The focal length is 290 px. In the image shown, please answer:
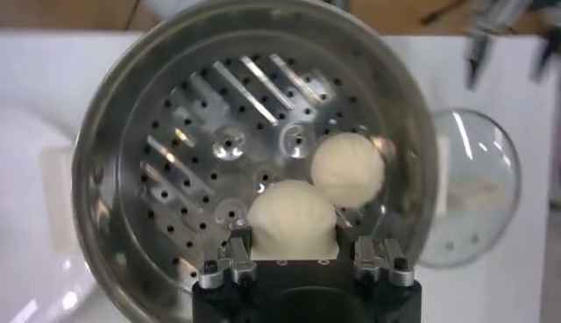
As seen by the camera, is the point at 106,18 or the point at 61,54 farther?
the point at 106,18

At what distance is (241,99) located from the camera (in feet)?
0.92

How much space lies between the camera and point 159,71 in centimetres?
25.1

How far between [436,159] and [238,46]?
207 millimetres

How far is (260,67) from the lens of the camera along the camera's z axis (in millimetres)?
280

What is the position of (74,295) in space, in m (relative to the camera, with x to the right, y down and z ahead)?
(-0.288, 0.178, 0.395)

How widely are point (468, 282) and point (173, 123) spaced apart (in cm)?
59.7

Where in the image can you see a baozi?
(293, 219)

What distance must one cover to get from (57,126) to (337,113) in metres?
0.36

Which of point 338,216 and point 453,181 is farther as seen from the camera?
point 453,181

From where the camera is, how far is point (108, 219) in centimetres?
24.2

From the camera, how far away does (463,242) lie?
529mm

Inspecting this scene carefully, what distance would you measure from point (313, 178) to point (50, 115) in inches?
14.11

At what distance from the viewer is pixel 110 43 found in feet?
1.25

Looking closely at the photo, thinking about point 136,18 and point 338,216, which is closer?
point 338,216

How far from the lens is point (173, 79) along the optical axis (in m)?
0.26

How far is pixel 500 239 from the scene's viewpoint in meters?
0.55

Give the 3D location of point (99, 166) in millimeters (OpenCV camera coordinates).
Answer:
(-145, 0, 227)
